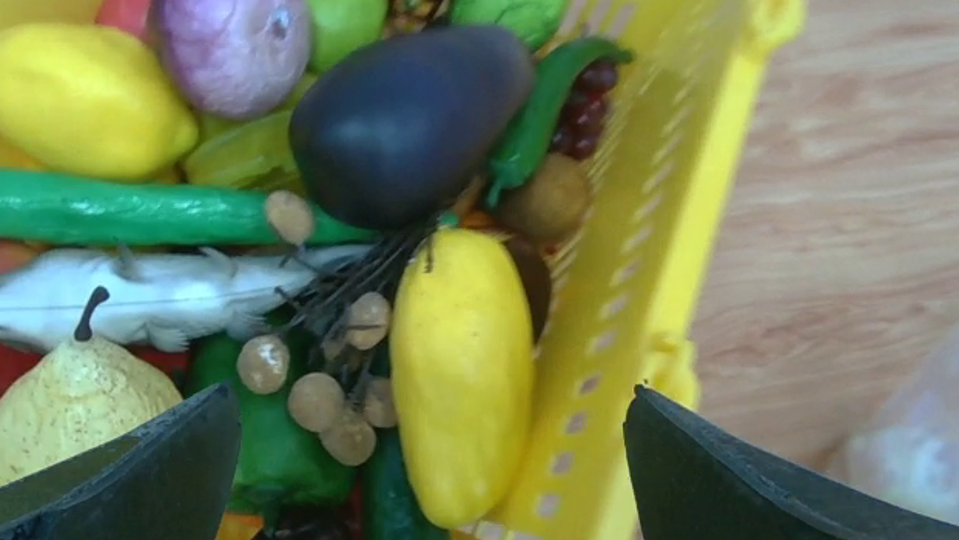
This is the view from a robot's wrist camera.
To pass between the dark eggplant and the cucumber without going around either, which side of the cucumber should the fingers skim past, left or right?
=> Right
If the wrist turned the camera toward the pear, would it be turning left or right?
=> Left
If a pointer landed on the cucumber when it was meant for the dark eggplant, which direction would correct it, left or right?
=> Right
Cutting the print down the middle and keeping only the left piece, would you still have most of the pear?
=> Yes
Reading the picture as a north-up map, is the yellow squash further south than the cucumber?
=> Yes
